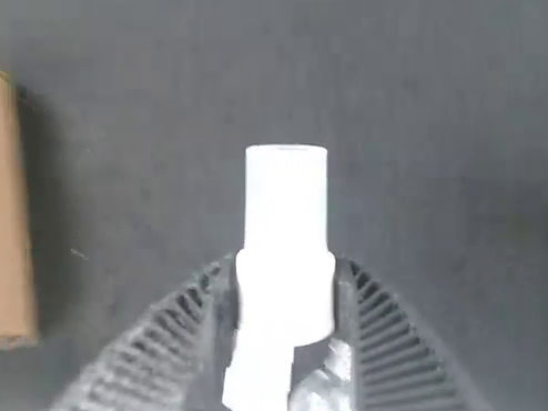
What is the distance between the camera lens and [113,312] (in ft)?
0.880

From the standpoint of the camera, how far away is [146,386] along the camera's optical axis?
0.299 ft

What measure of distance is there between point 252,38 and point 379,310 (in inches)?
8.30

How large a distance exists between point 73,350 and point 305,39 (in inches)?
8.19

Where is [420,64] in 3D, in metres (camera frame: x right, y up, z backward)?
(0.079, 0.075, -0.269)

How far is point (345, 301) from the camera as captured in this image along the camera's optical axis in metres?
0.117

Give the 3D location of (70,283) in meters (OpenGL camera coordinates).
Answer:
(-0.109, -0.042, -0.273)

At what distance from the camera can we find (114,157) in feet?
0.924

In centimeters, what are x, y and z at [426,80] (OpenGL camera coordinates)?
(8.2, 6.7, -26.8)

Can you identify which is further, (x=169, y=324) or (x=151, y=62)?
(x=151, y=62)

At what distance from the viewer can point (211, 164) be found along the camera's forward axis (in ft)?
0.901

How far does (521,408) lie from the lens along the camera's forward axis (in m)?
0.239

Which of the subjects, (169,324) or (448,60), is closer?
(169,324)

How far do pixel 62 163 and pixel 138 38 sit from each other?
0.272 feet

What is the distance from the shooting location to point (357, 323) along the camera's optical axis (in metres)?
0.107

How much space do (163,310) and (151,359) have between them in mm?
15

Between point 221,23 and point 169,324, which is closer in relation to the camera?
point 169,324

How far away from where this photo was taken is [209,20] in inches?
11.29

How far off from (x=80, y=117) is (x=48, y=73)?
3.3 centimetres

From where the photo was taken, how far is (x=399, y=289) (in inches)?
10.00

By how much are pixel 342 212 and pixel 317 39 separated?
9.7cm
